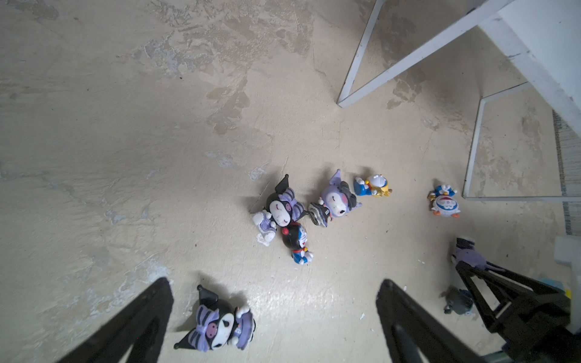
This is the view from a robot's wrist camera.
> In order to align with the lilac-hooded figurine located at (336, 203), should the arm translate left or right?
Right
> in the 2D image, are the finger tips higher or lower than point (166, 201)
Lower
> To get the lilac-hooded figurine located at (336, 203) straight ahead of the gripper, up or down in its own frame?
Down
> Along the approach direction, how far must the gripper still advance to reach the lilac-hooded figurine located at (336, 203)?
5.3 inches
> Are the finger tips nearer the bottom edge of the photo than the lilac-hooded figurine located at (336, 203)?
Yes
